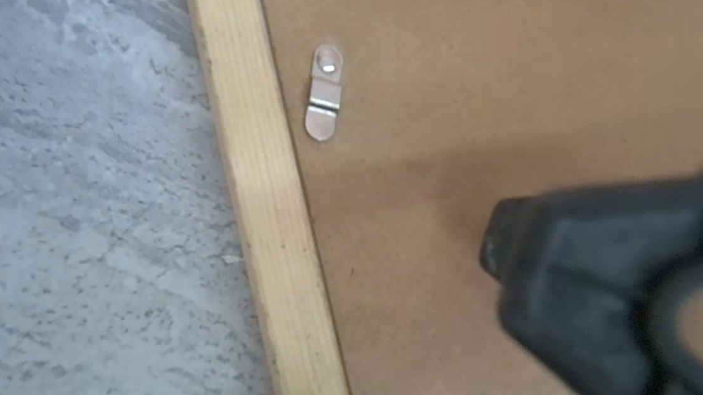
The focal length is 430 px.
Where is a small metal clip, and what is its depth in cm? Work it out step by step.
Pixel: (327, 58)
Opposite edges: (318, 141), (331, 44)
Size in pixels = √((331 - 318)² + (141 - 44)²) = 98 px
True size ≈ 2.4 cm
Depth = focal length × true size / size in pixels = 430 × 2.4 / 98 = 10.5 cm
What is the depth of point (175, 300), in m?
0.104
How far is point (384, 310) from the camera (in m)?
0.108
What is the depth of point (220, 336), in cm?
10.6
